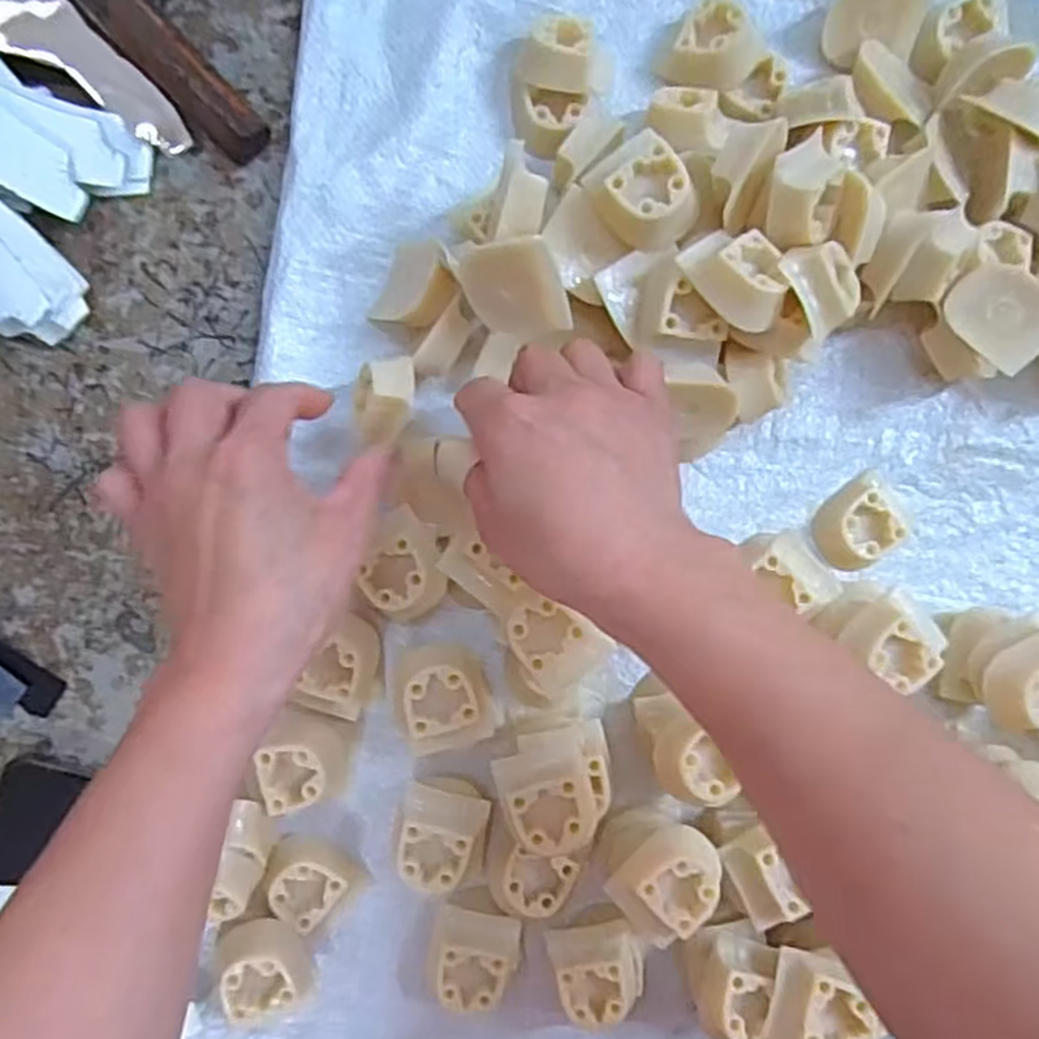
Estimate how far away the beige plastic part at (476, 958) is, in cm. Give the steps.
Opposite edges: (471, 909), (471, 1012)
Physical size ≈ 4.8 cm
Apparent size = 1012 - 909 = 103 px
Focal length ≈ 800 px
Distance from the camera = focal length · physical size / apparent size = 800 · 4.8 / 103 = 37.3 cm
